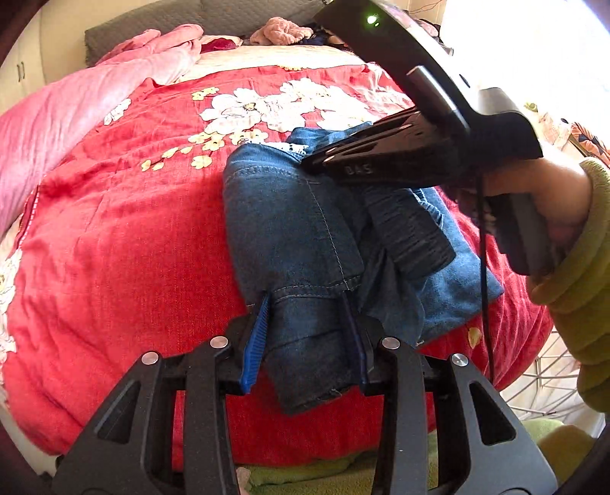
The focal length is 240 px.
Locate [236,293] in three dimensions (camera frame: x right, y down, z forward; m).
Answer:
(-0.042, 0.031, 0.139)

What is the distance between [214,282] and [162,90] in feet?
1.818

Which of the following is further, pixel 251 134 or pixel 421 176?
pixel 251 134

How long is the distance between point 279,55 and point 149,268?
1.106 m

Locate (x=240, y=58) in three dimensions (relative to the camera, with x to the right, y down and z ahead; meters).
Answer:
(-0.284, -0.822, 0.775)

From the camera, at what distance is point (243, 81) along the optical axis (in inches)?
13.20

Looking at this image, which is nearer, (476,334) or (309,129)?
(476,334)

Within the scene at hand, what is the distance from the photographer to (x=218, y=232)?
6.50 inches

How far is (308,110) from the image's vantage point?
0.987 feet

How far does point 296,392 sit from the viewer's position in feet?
0.284

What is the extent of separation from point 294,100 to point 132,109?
372mm

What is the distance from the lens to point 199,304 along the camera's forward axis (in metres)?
0.132

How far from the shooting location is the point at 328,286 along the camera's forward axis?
109 mm

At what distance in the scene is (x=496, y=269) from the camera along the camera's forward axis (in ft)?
0.544

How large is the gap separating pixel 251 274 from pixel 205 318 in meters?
0.044

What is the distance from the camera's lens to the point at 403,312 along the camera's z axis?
0.358 feet
